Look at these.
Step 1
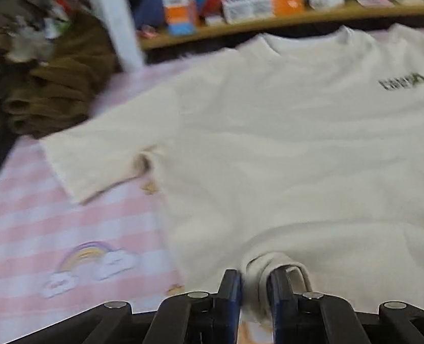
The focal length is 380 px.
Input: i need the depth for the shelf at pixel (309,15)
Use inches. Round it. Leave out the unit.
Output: 25
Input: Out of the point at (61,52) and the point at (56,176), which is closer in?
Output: point at (56,176)
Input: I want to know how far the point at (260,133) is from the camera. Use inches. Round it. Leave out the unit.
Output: 18
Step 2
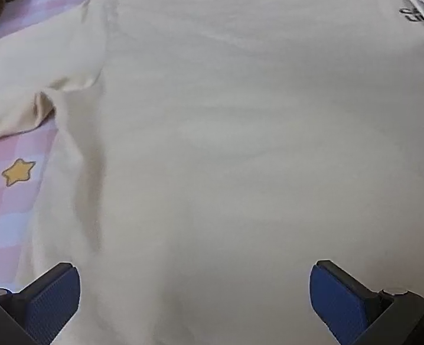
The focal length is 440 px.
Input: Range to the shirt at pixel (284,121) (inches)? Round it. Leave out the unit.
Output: 11
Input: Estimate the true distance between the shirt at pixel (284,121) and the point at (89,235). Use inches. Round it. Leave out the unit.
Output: 6
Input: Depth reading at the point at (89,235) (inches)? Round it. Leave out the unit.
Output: 9
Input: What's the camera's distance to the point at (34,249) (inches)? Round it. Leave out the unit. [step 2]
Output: 9
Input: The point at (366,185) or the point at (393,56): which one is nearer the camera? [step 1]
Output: point at (366,185)
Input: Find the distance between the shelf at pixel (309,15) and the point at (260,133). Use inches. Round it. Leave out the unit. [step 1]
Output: 13
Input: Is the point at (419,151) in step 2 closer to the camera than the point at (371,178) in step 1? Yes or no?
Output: Yes
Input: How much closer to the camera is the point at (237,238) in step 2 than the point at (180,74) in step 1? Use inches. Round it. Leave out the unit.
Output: 15
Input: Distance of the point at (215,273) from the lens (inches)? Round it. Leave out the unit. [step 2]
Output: 9
